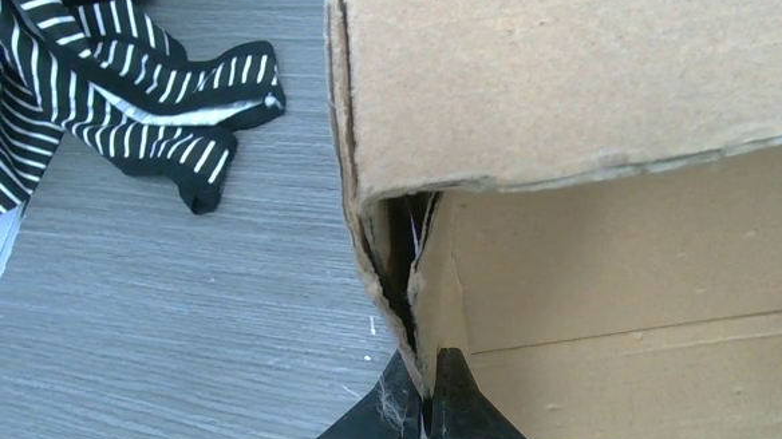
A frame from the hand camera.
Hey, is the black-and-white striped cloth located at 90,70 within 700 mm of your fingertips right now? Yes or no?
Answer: yes
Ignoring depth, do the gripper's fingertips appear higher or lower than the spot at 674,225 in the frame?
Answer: The gripper's fingertips are lower in the frame.
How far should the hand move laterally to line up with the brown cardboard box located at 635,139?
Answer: Maybe 3.0 cm right.
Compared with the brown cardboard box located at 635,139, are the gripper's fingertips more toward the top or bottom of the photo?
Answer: The gripper's fingertips are nearer the bottom of the photo than the brown cardboard box located at 635,139.
